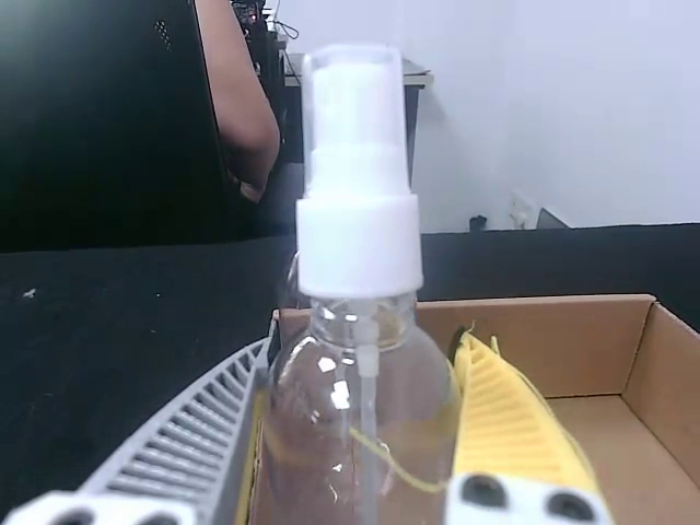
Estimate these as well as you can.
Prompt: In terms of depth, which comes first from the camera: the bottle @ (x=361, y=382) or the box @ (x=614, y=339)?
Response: the bottle

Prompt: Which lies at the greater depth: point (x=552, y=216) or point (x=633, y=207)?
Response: point (x=552, y=216)

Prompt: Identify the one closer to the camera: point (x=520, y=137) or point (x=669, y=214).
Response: point (x=669, y=214)

